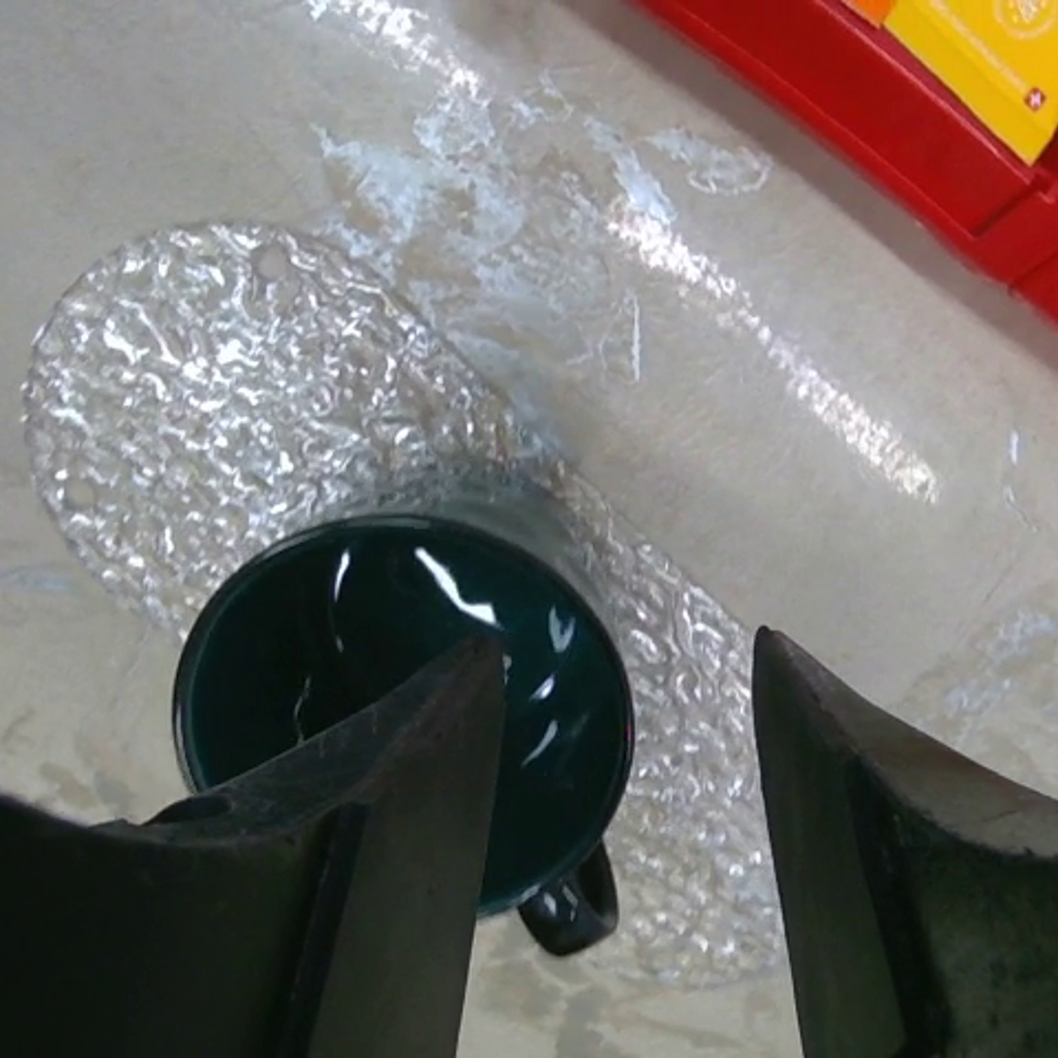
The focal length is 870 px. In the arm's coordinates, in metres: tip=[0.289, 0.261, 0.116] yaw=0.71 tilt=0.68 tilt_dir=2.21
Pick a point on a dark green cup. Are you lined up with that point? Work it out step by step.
Dark green cup: at (349, 605)
Spot straight below the gripper: (609, 533)
Error right in the image ≈ -0.060 m
Error up in the image ≈ -0.005 m
Image right, in the arm's axes = (cos(yaw), sin(yaw)) = (cos(0.71), sin(0.71)) = (0.758, 0.652)
Image up, in the arm's axes = (-sin(yaw), cos(yaw)) = (-0.652, 0.758)
Move = error right × image right + error up × image up = -0.060 × (0.758, 0.652) + (-0.005) × (-0.652, 0.758) = (-0.042, -0.043) m
Target = tip + move = (0.289, 0.261) + (-0.042, -0.043) = (0.247, 0.218) m
Length of the move = √((-0.042)² + (-0.043)²) = 0.060 m
Lined up (within 0.02 m)? 0.060 ≥ 0.02, so no
